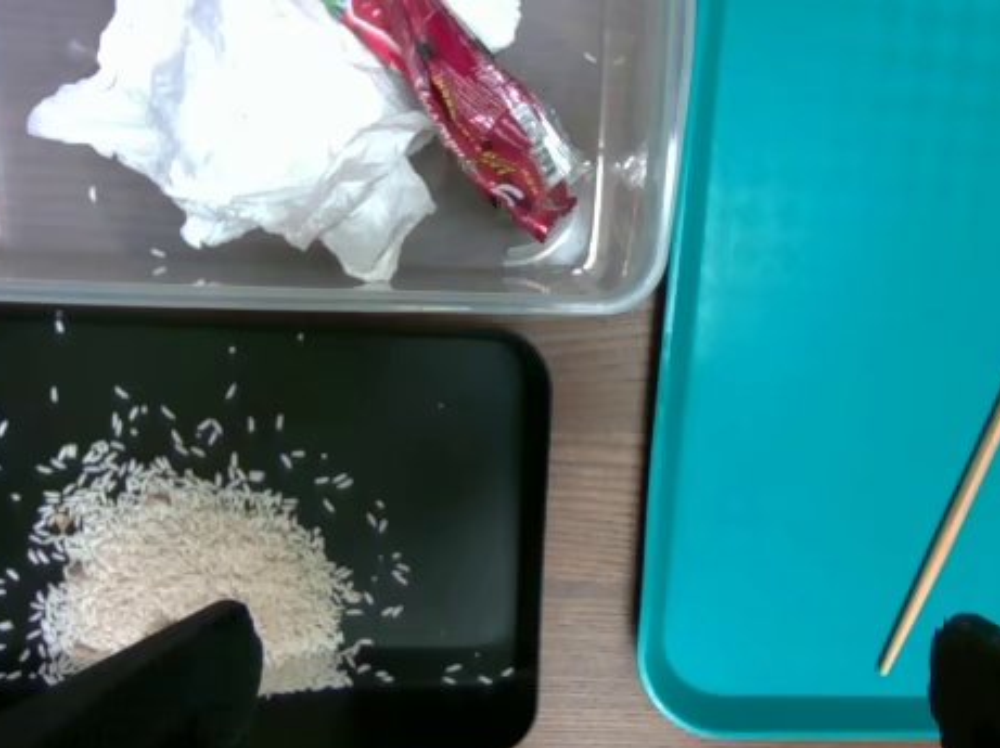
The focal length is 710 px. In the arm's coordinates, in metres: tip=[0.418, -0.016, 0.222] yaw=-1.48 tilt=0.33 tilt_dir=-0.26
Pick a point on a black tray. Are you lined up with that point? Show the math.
Black tray: pixel (419, 402)
Where the gripper would land: (537, 396)
Error right in the picture ≈ -0.051 m
Error up in the picture ≈ -0.002 m
Picture right, in the arm's axes = (cos(yaw), sin(yaw)) = (cos(-1.48), sin(-1.48)) = (0.091, -0.996)
Picture up, in the arm's axes = (-sin(yaw), cos(yaw)) = (0.996, 0.091)
Move = error right · picture right + error up · picture up = -0.051 · (0.091, -0.996) + (-0.002) · (0.996, 0.091) = (-0.007, 0.051) m
New position = tip + move = (0.418, -0.016) + (-0.007, 0.051) = (0.411, 0.035) m
Length of the move = √((-0.007)² + 0.051²) = 0.051 m
Lined up (within 0.02 m)? 0.051 ≥ 0.02, so no
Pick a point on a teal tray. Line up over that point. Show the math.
Teal tray: pixel (916, 129)
Where the gripper would land: (537, 396)
Error right in the picture ≈ 0.169 m
Error up in the picture ≈ 0.121 m
Picture right, in the arm's axes = (cos(yaw), sin(yaw)) = (cos(-1.48), sin(-1.48)) = (0.091, -0.996)
Picture up, in the arm's axes = (-sin(yaw), cos(yaw)) = (0.996, 0.091)
Move = error right · picture right + error up · picture up = 0.169 · (0.091, -0.996) + 0.121 · (0.996, 0.091) = (0.136, -0.157) m
New position = tip + move = (0.418, -0.016) + (0.136, -0.157) = (0.554, -0.173) m
Length of the move = √(0.136² + (-0.157)²) = 0.208 m
Lined up to begin with (within 0.02 m)? 0.208 ≥ 0.02, so no
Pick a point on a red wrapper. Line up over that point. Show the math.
Red wrapper: pixel (506, 142)
Where the gripper would land: (537, 396)
Error right in the picture ≈ -0.013 m
Error up in the picture ≈ 0.103 m
Picture right, in the arm's axes = (cos(yaw), sin(yaw)) = (cos(-1.48), sin(-1.48)) = (0.091, -0.996)
Picture up, in the arm's axes = (-sin(yaw), cos(yaw)) = (0.996, 0.091)
Move = error right · picture right + error up · picture up = -0.013 · (0.091, -0.996) + 0.103 · (0.996, 0.091) = (0.101, 0.022) m
New position = tip + move = (0.418, -0.016) + (0.101, 0.022) = (0.519, 0.006) m
Length of the move = √(0.101² + 0.022²) = 0.103 m
Lined up to begin with (within 0.02 m)? 0.103 ≥ 0.02, so no
